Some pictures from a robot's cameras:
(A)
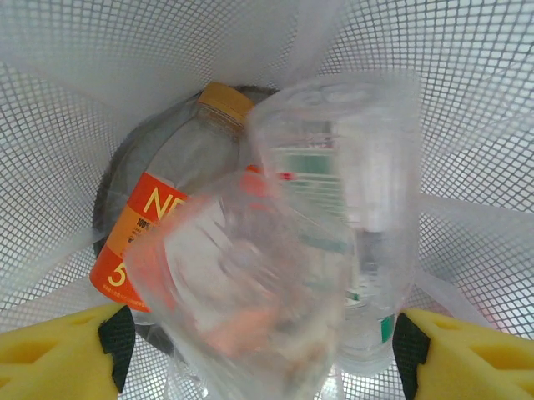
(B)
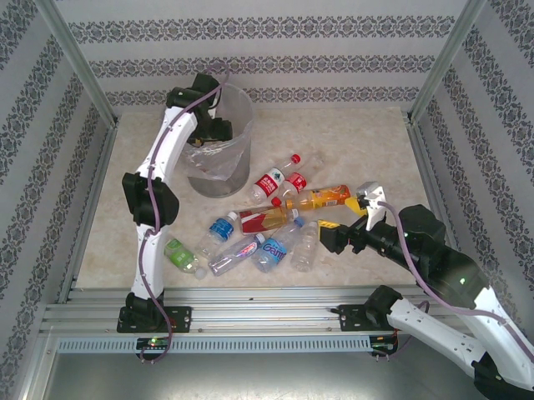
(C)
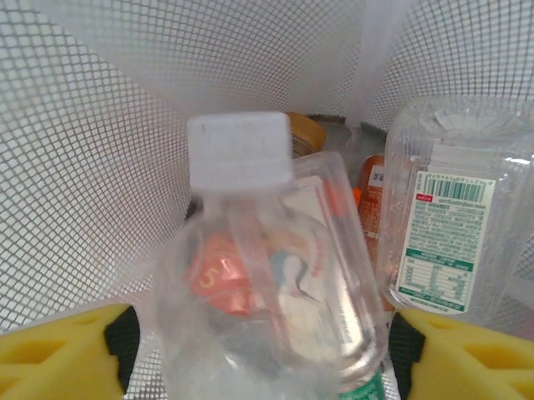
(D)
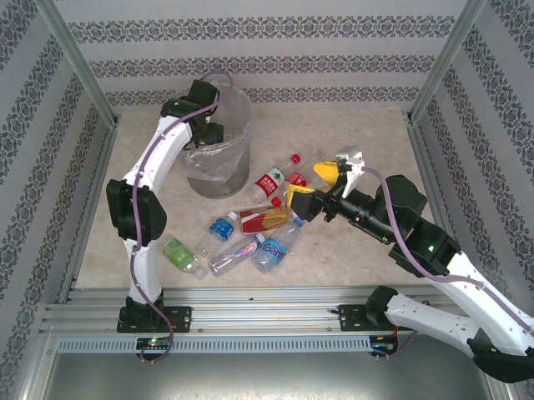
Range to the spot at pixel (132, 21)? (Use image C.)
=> That's 0.113 m.
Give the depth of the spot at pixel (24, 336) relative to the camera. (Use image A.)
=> The camera is 0.071 m from the spot at pixel (24, 336).
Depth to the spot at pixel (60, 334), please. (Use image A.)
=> I'd estimate 0.072 m.
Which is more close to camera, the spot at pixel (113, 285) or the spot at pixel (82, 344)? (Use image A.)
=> Should be the spot at pixel (82, 344).
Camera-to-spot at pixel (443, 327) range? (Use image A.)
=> 0.079 m.
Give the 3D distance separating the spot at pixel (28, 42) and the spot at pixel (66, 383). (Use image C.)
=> Close to 0.093 m.
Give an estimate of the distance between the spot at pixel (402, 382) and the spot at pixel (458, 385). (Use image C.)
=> About 0.026 m, straight-line.
